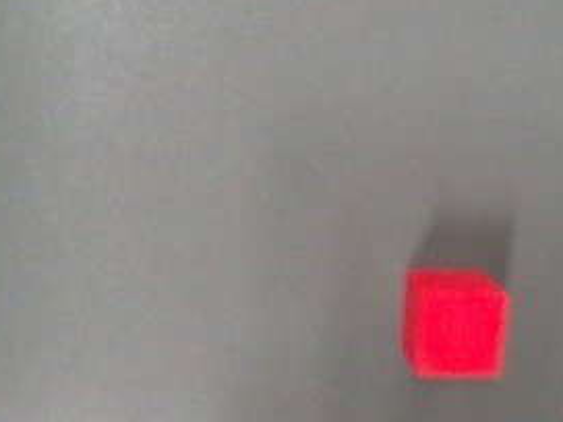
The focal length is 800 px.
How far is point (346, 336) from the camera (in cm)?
34.0
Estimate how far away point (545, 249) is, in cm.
34.3
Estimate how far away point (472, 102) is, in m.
0.319
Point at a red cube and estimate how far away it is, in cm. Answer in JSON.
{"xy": [458, 313], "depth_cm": 30.8}
